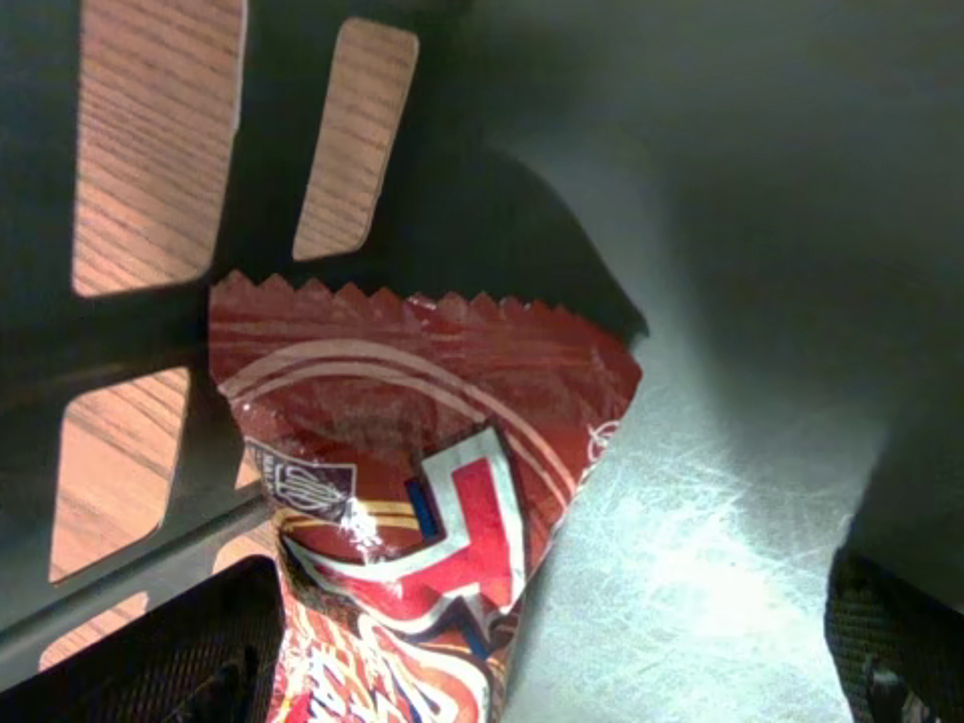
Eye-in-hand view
**Please say if the red snack packet is on the left or right of the tool. Answer in a sentence.**
Measured against the claw, the red snack packet lies left.

**Looking through the gripper camera, what's the vertical distance between the gripper's aim line and the red snack packet (m)? Answer in a sentence.**
In the eye-in-hand camera, the up/down gap between the gripper's aim and the red snack packet is 0.034m up.

